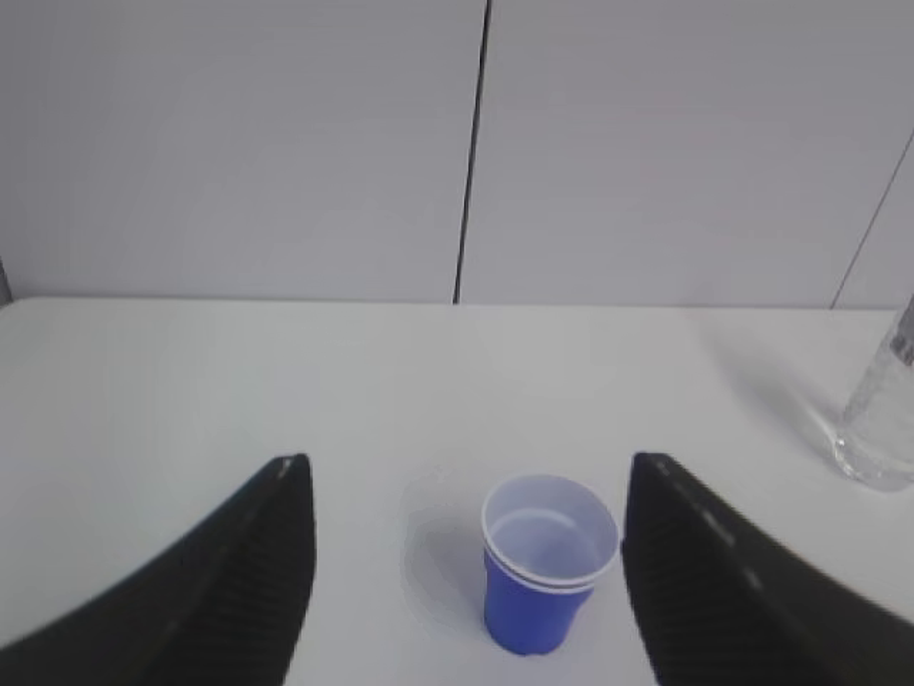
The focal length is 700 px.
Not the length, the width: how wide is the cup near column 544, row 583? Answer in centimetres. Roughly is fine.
roughly 6 cm
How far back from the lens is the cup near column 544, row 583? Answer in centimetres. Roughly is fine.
It's about 34 cm away.
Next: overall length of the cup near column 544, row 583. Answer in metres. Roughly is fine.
About 0.09 m.
